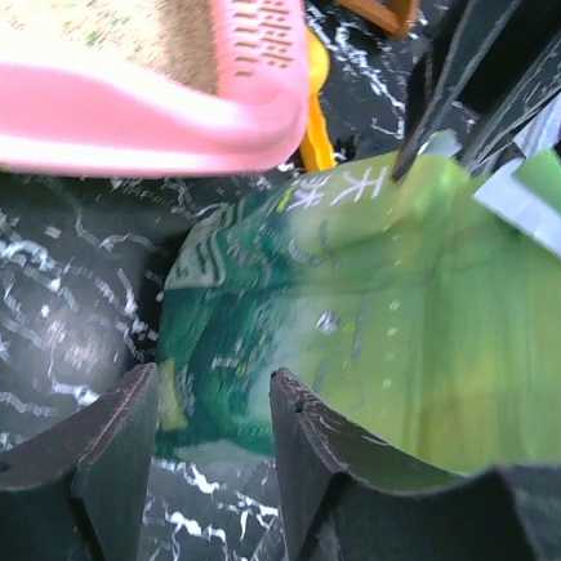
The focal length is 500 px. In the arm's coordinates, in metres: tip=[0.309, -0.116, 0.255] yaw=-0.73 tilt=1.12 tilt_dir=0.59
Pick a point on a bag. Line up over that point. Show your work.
Bag: pixel (446, 303)
Going straight down, the gripper lands at: (59, 398)
Error right in the picture ≈ 0.110 m
Error up in the picture ≈ 0.035 m
Picture right, in the arm's axes = (cos(yaw), sin(yaw)) = (cos(-0.73), sin(-0.73)) = (0.745, -0.667)
Picture up, in the arm's axes = (-sin(yaw), cos(yaw)) = (0.667, 0.745)
Move = error right · picture right + error up · picture up = 0.110 · (0.745, -0.667) + 0.035 · (0.667, 0.745) = (0.105, -0.047) m
New position = tip + move = (0.309, -0.116) + (0.105, -0.047) = (0.414, -0.163) m
Distance to move = √(0.105² + (-0.047)²) = 0.115 m
Already lined up (within 0.02 m)? 0.115 ≥ 0.02, so no
